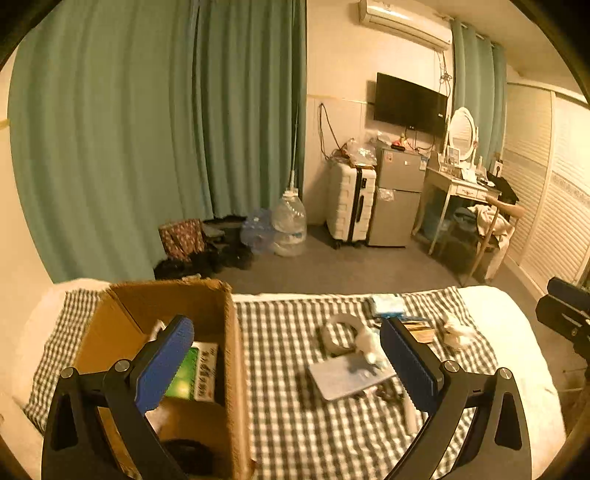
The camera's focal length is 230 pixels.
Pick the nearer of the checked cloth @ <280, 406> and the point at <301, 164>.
checked cloth @ <280, 406>

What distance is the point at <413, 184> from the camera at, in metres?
1.390

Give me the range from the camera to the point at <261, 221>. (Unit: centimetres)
155.6

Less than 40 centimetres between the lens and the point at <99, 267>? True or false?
False.

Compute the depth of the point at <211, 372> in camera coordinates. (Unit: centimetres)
24.9

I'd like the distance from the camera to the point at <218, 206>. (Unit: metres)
1.925

